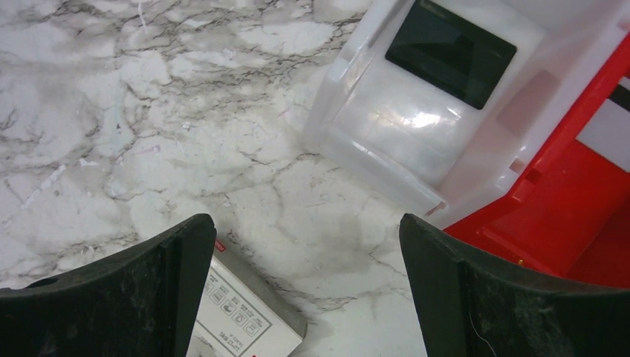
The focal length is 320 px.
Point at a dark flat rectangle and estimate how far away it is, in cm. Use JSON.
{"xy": [449, 50], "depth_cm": 24.4}
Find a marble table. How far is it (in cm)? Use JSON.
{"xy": [148, 111], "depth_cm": 27.1}
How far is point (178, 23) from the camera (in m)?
0.262
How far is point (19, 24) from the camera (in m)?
0.273
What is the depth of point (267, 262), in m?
0.273
